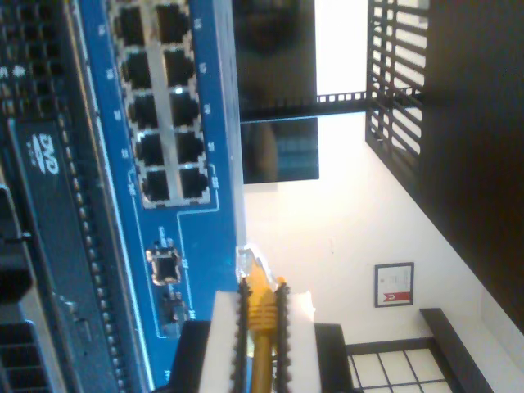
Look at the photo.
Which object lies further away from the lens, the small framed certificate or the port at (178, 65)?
Of the small framed certificate and the port at (178, 65), the one farther from the camera is the small framed certificate.

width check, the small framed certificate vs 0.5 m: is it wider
No

